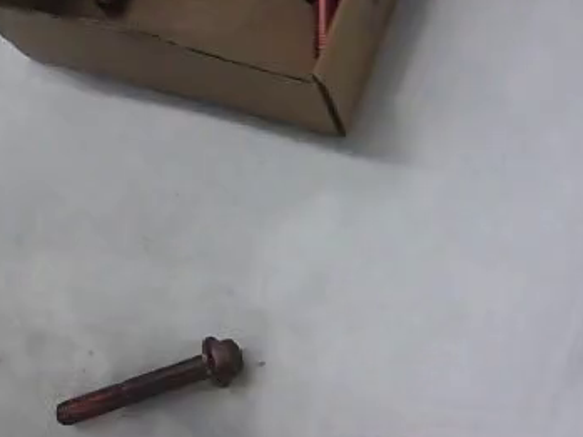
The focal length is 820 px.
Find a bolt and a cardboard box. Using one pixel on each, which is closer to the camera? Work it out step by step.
Bolt: at (217, 364), depth ≈ 30.4 cm
Cardboard box: at (217, 30), depth ≈ 34.8 cm
Comparison: 30.4 < 34.8
Closer: bolt
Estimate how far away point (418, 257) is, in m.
0.32
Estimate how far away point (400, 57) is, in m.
0.34
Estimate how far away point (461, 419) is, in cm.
30.5
